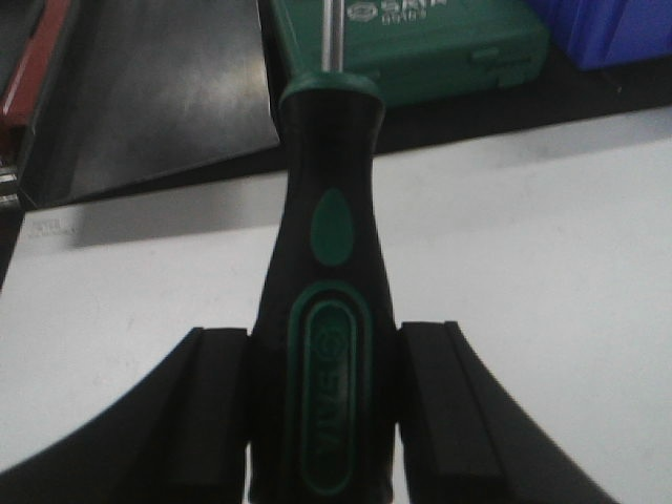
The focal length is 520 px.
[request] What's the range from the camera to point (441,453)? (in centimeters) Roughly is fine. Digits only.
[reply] 8
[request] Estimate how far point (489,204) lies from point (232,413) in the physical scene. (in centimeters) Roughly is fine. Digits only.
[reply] 59
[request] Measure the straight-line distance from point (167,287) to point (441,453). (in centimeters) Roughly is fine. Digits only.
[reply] 55
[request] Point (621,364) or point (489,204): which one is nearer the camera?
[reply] point (621,364)
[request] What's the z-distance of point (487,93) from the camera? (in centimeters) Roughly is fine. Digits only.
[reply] 72
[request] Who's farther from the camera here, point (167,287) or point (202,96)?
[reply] point (202,96)
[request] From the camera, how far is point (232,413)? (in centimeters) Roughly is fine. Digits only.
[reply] 9
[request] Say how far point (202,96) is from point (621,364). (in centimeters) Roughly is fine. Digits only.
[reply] 58
